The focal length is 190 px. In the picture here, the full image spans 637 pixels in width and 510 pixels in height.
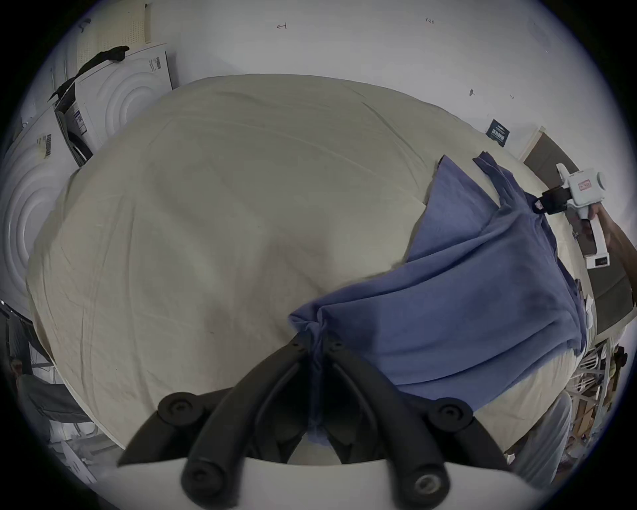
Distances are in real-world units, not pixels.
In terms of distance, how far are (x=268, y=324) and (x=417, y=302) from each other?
0.340 feet

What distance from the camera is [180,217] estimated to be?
0.448 feet

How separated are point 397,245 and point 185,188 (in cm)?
20.9

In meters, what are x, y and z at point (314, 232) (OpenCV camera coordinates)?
(-0.003, -0.018, 0.142)

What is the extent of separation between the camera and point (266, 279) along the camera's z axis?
12.2 cm

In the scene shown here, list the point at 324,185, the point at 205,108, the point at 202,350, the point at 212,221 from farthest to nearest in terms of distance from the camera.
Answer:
the point at 205,108
the point at 324,185
the point at 212,221
the point at 202,350

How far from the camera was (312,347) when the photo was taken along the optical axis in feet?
0.305

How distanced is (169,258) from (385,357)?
177 millimetres

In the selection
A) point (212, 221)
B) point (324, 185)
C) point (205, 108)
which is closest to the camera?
point (212, 221)

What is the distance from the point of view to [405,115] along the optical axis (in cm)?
33.9

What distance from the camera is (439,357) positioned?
0.111 meters

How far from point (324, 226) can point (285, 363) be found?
102 mm

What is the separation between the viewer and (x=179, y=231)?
0.427 feet

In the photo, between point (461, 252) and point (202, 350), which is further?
point (461, 252)

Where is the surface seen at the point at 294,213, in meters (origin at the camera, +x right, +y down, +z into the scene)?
(-0.020, -0.034, 0.148)

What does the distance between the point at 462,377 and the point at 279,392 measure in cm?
14.6

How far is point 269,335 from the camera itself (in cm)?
10.5

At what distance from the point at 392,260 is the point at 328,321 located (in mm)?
68

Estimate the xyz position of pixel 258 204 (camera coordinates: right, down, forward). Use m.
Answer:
(-0.051, -0.043, 0.149)

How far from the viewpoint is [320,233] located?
0.142 m

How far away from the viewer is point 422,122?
0.336 meters

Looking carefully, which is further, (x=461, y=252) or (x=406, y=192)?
(x=406, y=192)

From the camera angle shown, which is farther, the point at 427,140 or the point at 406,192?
the point at 427,140
